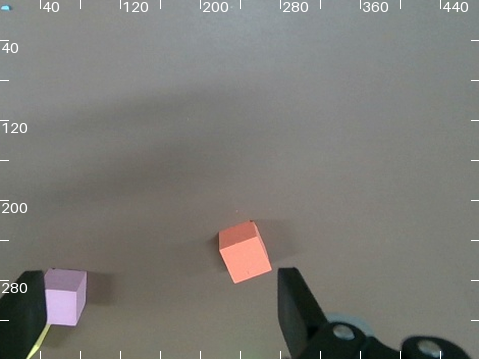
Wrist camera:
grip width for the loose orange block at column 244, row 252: 2.5 inches
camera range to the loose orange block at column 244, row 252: 22.7 inches
